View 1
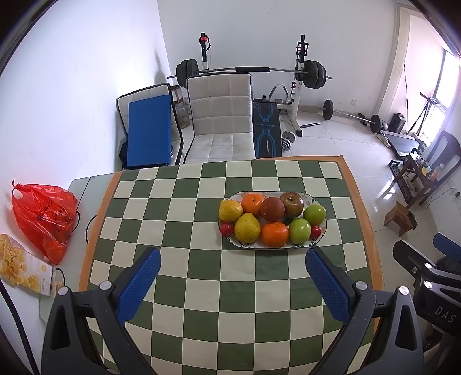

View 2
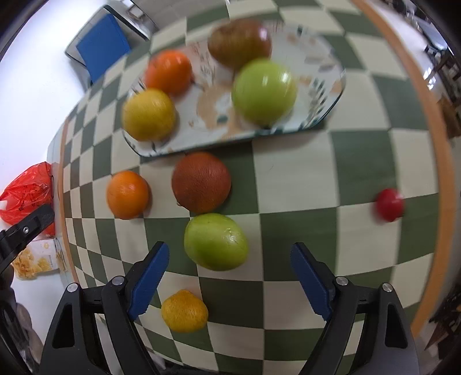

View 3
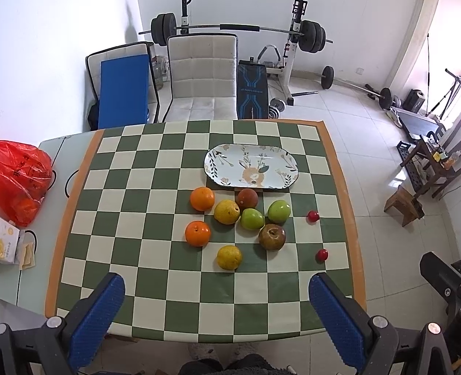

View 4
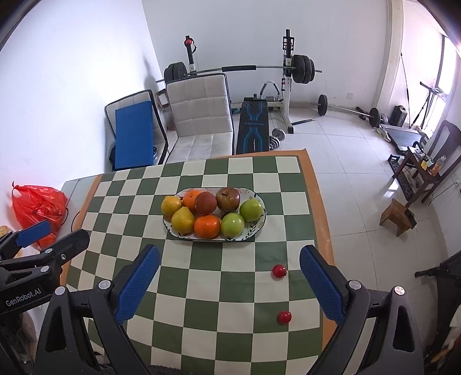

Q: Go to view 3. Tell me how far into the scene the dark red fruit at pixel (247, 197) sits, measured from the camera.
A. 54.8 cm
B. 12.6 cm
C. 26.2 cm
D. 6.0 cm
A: A
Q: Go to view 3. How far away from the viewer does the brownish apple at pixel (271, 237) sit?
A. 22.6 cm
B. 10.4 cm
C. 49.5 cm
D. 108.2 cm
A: C
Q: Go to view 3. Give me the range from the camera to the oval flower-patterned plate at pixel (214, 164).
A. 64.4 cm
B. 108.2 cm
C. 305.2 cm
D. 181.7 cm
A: A
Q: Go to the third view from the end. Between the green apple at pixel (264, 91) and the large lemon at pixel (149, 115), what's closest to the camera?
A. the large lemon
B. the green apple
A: B
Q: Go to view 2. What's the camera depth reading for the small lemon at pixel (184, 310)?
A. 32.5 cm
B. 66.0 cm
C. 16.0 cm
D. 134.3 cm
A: C
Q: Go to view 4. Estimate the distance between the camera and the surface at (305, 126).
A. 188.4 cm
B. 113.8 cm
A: A
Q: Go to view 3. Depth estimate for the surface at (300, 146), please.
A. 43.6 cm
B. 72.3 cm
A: B
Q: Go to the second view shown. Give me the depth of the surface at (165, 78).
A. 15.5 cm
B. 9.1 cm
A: A
